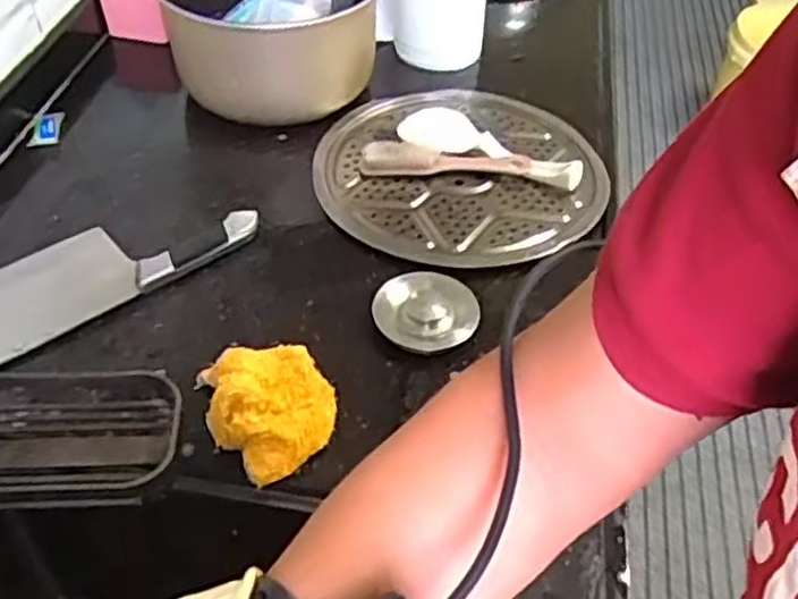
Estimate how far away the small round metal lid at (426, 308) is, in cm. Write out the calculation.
Endpoints: (370, 312), (481, 312)
Actual size ≈ 8.9 cm
Size in pixels = 481 − 370 = 111 px
Focal length ≈ 820 px
Distance = focal length × actual size ÷ size in pixels = 820 × 8.9 ÷ 111 = 65.7 cm
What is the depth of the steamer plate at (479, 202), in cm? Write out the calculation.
Endpoints: (311, 178), (610, 178)
Actual size ≈ 29.5 cm
Size in pixels = 610 − 311 = 299 px
Distance = focal length × actual size ÷ size in pixels = 820 × 29.5 ÷ 299 = 80.9 cm
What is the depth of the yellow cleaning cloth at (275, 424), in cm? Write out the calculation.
Endpoints: (226, 348), (306, 462)
Actual size ≈ 9.7 cm
Size in pixels = √((306 − 226)² + (462 − 348)²) = 139 px
Distance = focal length × actual size ÷ size in pixels = 820 × 9.7 ÷ 139 = 57.2 cm
